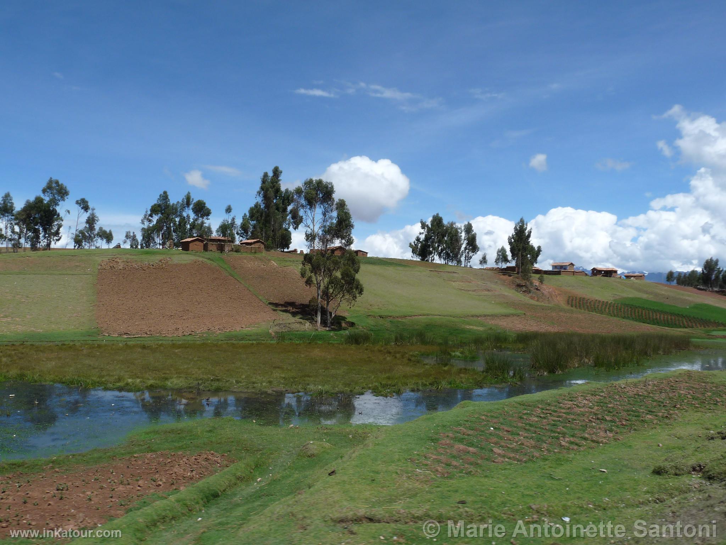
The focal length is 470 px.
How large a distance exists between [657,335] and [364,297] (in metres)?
36.8

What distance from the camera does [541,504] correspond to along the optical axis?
805cm

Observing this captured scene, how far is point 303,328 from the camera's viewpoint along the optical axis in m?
50.2

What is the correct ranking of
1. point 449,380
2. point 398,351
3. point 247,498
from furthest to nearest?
point 398,351
point 449,380
point 247,498

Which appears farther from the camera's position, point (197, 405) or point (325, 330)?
point (325, 330)

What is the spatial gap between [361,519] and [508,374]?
23.5 m

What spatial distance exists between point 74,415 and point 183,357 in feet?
43.6

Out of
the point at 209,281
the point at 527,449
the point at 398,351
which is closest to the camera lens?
the point at 527,449

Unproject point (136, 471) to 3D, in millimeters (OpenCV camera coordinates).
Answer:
(-5786, 5071, 11875)

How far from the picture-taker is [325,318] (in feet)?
184

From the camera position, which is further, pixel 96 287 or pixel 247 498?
pixel 96 287

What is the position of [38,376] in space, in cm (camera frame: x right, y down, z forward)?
(-1752, 559, 2509)

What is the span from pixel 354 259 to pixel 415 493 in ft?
155

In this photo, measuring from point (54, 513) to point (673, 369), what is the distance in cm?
3535

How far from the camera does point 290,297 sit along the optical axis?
6406 centimetres

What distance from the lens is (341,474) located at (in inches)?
388

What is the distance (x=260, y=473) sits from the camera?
39.8ft

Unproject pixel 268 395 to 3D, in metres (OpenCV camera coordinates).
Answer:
(-4.74, 6.16, 23.34)

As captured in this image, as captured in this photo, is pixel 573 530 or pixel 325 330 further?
pixel 325 330

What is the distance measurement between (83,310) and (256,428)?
137 ft

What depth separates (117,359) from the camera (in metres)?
30.6

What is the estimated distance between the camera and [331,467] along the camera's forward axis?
1056cm

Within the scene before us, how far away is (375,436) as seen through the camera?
43.5ft
